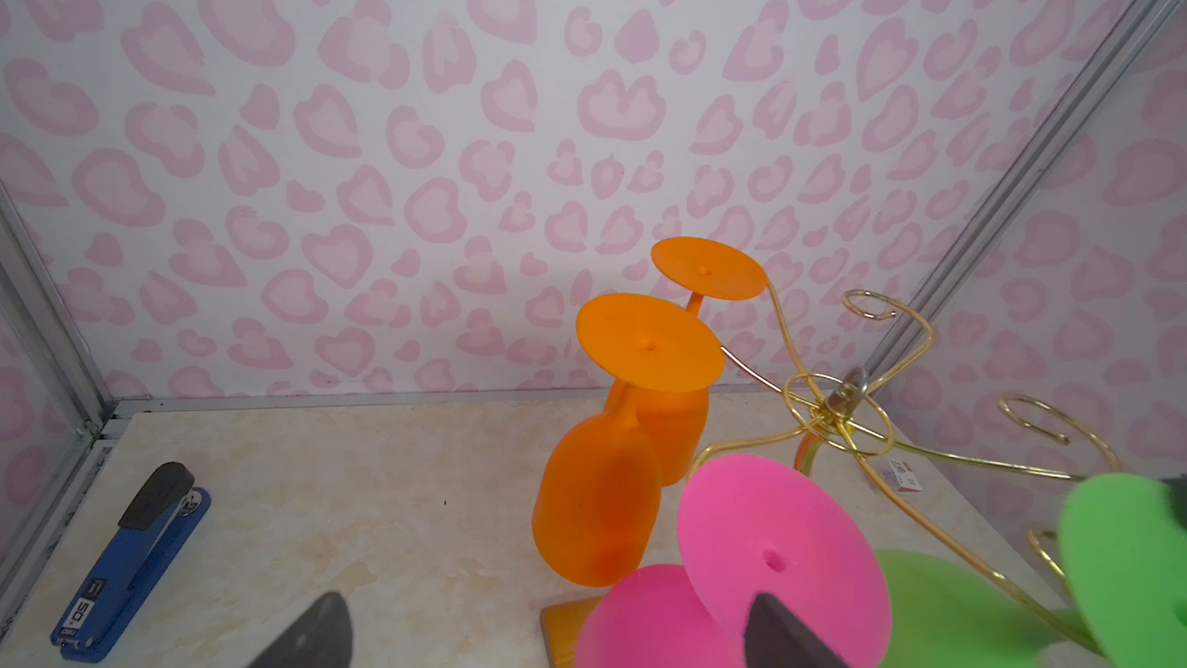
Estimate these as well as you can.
Input: Please tell me the depth of the blue stapler at (166, 511) as seen from the camera. Answer in inches. No need to be exact. Reply in plain English.
Output: It's about 17 inches away.
Input: How wide should I open the fingers to get around the blue stapler at (166, 511)? Answer in inches. No need to be exact. Reply in plain English.
Output: Around 2 inches, I'd say.
